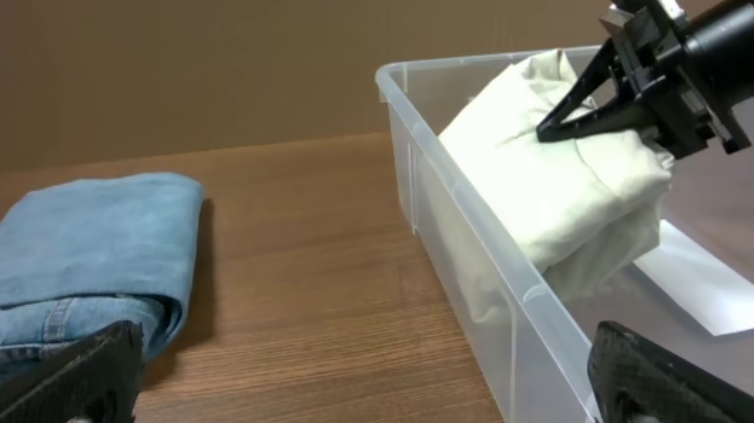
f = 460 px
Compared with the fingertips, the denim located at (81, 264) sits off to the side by 0.210 meters to the left.
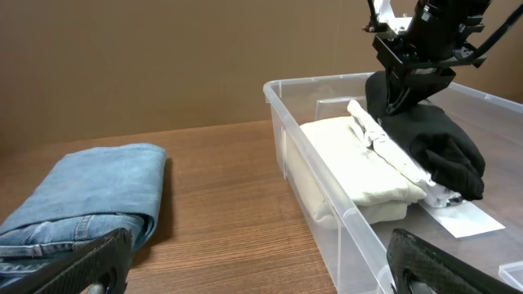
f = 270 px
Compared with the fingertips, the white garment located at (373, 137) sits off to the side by 0.150 meters to the right.
